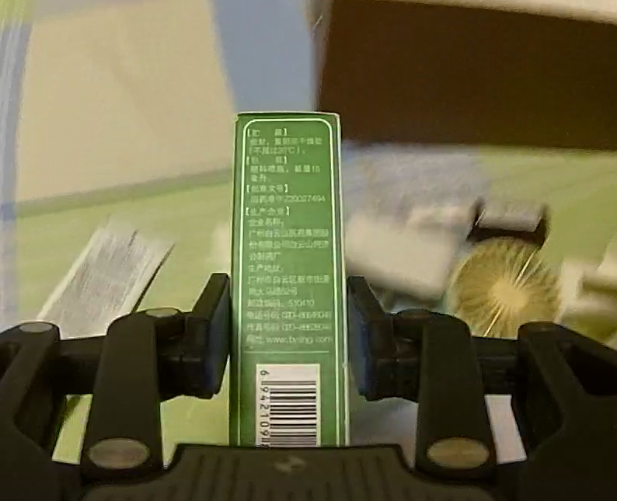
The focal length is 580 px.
Estimate the distance from the camera to the spot at (390, 99). Use centimetres. Just the number. Answer: 32.2
For this image, determine the depth of the spot at (559, 65). Use centimetres. Just the number. Answer: 29.7
camera to the spot at (17, 66) distance pls
Use centimetres. Just the number. Answer: 36.8
Please tell me the depth of the spot at (467, 135) as seen from the camera. Use centimetres. Just the number. Answer: 35.4
